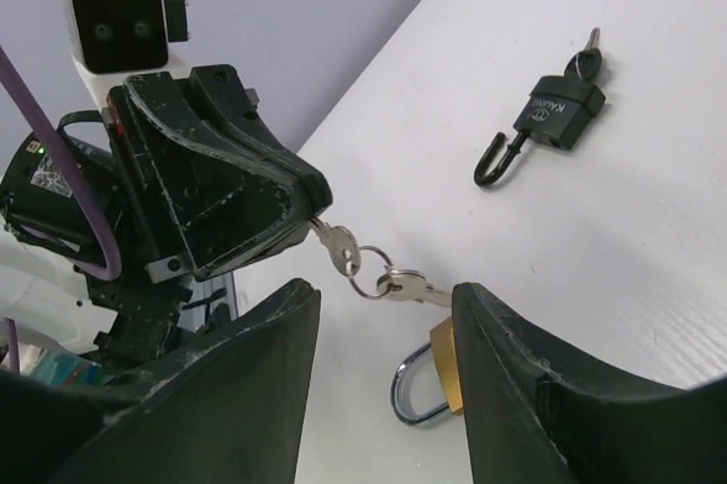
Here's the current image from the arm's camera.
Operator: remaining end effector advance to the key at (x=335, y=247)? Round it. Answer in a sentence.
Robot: The along-axis distance from the fingertips to the key at (x=335, y=247) works out to 1in.
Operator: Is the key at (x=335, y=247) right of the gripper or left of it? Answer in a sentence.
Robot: Measured against the claw, the key at (x=335, y=247) lies left.
